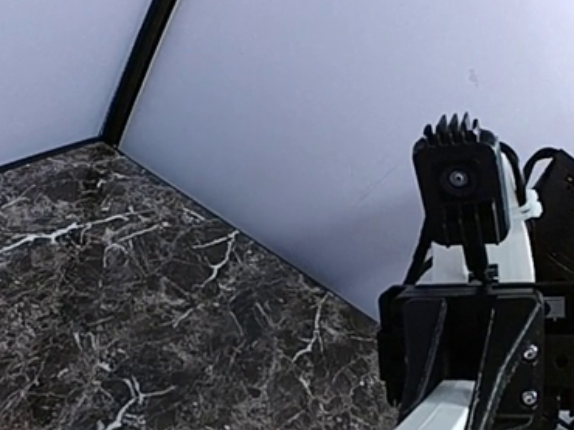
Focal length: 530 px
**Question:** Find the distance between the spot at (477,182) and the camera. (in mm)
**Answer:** The camera sees the spot at (477,182) at a depth of 207 millimetres.

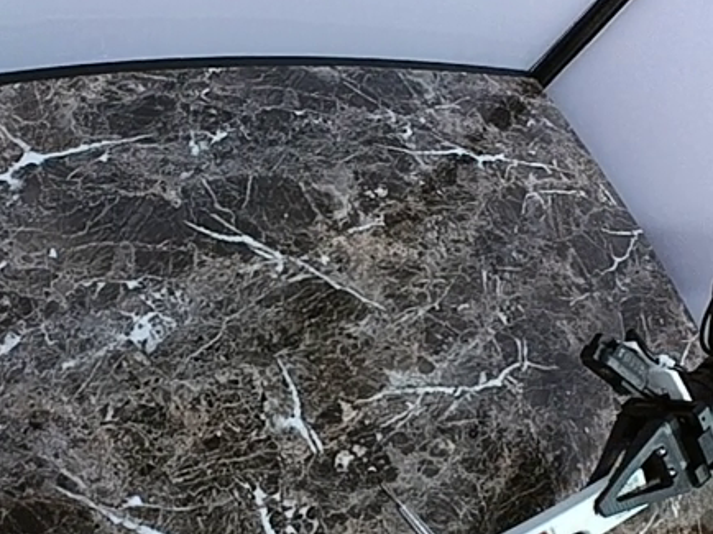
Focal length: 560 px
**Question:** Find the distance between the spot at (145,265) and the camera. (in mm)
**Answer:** The camera sees the spot at (145,265) at a depth of 374 millimetres.

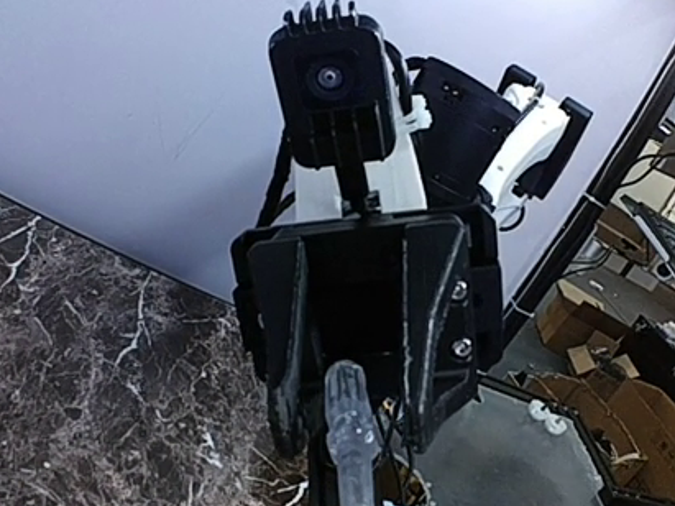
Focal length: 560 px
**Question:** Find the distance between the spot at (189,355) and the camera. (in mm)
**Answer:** The camera sees the spot at (189,355) at a depth of 623 millimetres.

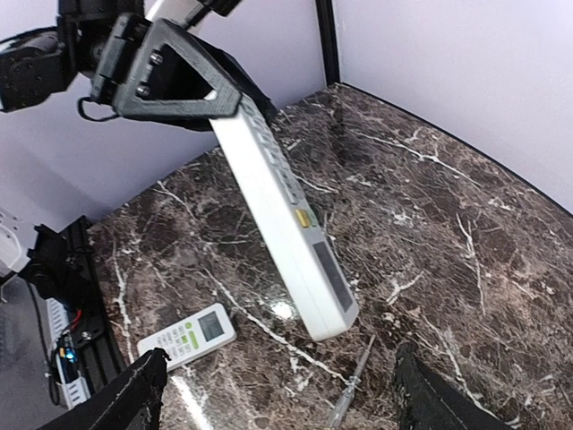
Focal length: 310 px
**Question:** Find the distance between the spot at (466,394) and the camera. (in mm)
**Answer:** The camera sees the spot at (466,394) at a depth of 269 millimetres.

